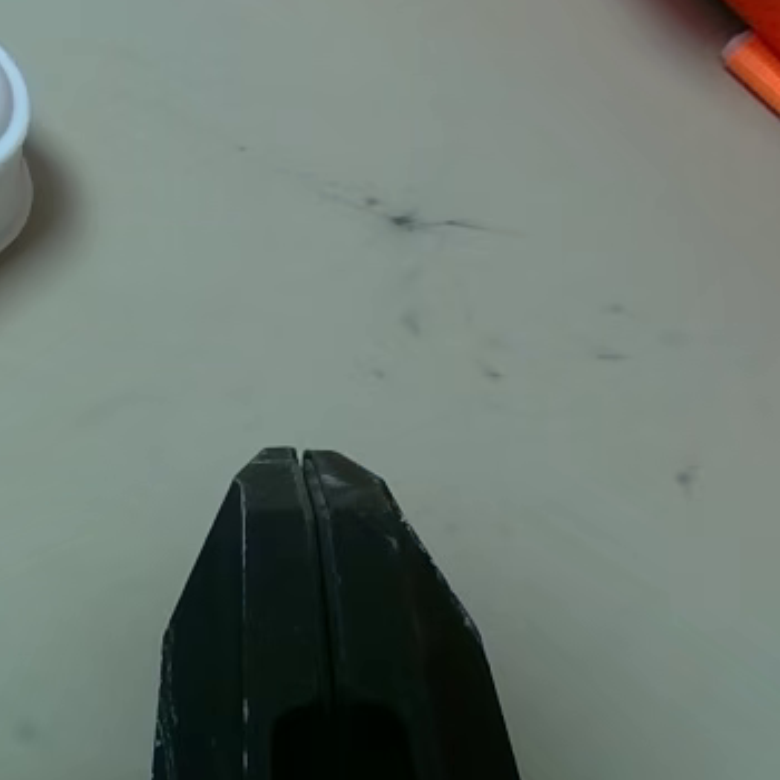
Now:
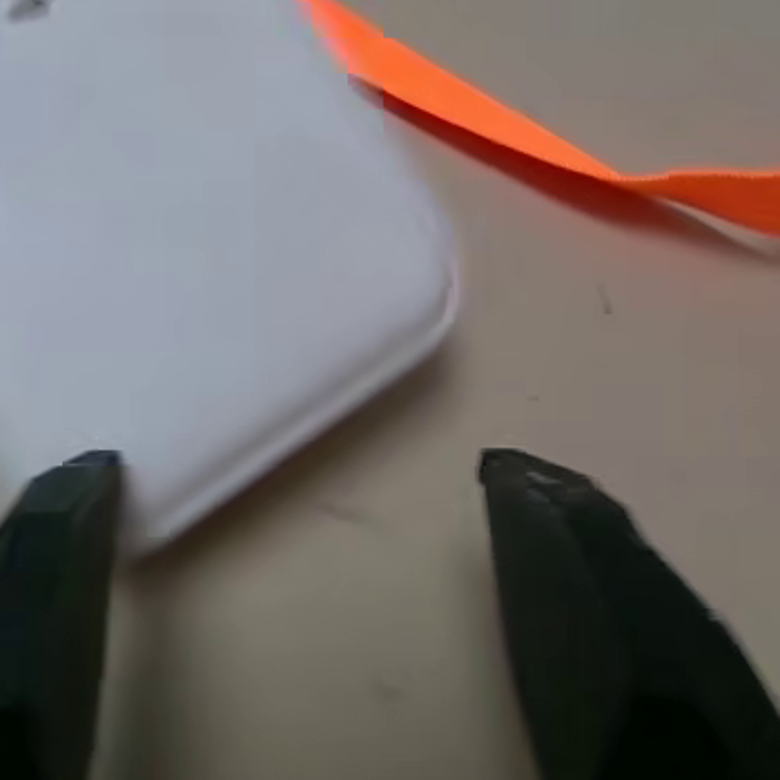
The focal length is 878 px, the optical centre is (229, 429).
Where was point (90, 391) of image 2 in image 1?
out of view
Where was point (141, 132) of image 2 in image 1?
out of view
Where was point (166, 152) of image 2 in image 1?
out of view
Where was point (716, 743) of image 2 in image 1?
on the gripper
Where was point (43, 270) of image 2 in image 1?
out of view
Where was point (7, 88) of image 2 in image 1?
out of view
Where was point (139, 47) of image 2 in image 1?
out of view
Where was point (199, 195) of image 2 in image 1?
out of view
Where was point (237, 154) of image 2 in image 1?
out of view
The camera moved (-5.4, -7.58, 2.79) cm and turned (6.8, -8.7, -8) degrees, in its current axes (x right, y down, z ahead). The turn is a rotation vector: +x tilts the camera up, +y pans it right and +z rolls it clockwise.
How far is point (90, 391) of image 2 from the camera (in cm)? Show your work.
In image 1: out of view, so can't triangulate
Depth by eye ≈ 12.7 cm
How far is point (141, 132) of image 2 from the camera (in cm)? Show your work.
In image 1: out of view, so can't triangulate
Depth by eye ≈ 13.0 cm
